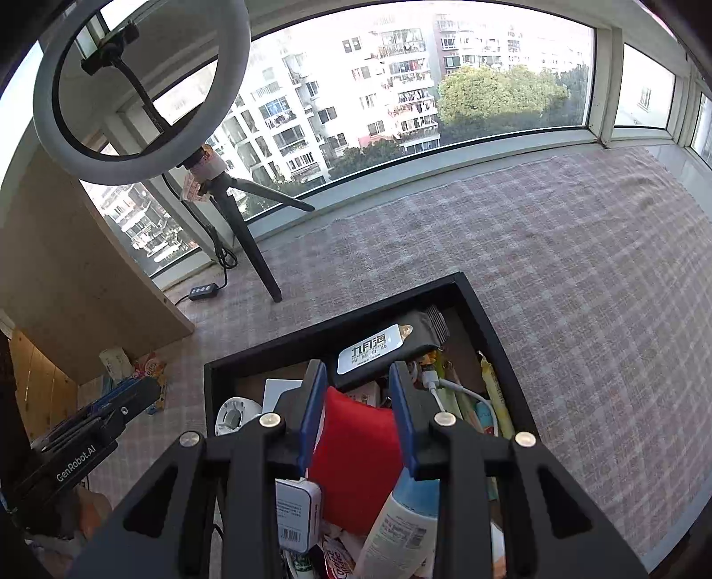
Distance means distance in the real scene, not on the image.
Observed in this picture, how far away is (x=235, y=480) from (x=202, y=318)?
42.5cm

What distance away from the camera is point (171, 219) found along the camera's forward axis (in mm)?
418

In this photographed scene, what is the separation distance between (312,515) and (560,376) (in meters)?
0.28

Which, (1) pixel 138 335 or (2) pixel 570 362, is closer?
(2) pixel 570 362

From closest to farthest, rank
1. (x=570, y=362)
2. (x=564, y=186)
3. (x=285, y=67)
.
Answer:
(x=570, y=362)
(x=285, y=67)
(x=564, y=186)

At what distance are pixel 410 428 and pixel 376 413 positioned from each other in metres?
0.13

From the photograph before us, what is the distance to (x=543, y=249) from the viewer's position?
0.31 metres

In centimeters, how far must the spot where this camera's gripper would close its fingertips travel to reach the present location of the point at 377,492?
12.0

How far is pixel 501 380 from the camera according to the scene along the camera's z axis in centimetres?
21.4

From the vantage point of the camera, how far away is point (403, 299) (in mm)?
279

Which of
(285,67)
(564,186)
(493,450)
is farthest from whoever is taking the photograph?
(564,186)

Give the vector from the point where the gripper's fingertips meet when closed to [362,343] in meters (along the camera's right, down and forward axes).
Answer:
(0.004, 0.012, 0.145)

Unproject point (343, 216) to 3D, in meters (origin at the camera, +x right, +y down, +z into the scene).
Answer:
(-0.022, -0.128, 0.436)

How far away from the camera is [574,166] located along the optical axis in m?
0.38

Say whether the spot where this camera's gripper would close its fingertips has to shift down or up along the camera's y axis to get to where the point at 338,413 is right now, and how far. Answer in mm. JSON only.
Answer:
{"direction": "down", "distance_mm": 58}

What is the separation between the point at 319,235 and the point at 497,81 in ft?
1.55

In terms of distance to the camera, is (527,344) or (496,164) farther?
(496,164)

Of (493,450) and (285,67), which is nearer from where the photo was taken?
(493,450)

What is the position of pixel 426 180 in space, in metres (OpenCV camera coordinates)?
(0.122, -0.199, 0.437)

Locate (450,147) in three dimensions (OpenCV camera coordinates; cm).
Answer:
(17.9, -28.3, 45.1)

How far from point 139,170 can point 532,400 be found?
1.607 ft

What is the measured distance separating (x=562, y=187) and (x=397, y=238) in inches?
12.95

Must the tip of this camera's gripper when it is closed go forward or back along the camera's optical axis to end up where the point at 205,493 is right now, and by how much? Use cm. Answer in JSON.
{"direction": "back", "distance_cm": 7.8}

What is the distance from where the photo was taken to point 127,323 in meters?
0.35

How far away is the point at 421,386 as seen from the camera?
23.1 centimetres

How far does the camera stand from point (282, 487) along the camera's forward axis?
6.72 inches

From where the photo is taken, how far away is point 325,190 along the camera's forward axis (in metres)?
0.46
